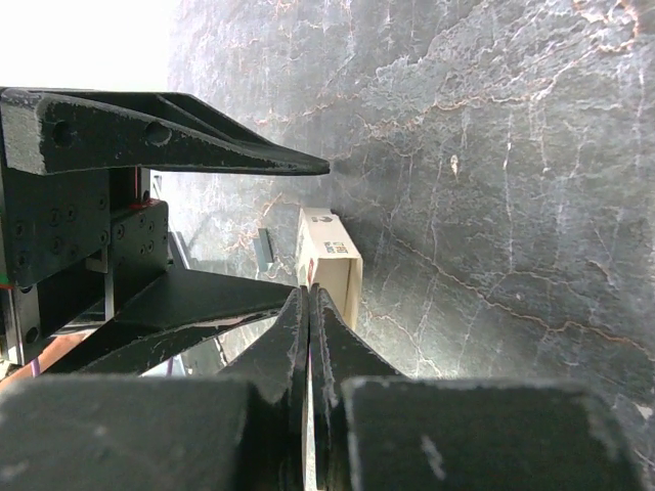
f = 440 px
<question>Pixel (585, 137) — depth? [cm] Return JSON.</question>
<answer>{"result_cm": 10}</answer>
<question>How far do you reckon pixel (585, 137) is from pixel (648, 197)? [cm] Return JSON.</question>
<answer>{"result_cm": 2}</answer>
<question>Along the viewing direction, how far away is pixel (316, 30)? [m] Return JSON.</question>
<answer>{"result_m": 0.22}</answer>
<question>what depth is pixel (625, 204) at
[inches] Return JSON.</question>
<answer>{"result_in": 4}</answer>
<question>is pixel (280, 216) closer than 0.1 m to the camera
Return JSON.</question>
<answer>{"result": false}</answer>
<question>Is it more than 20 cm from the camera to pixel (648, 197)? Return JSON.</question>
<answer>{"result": false}</answer>
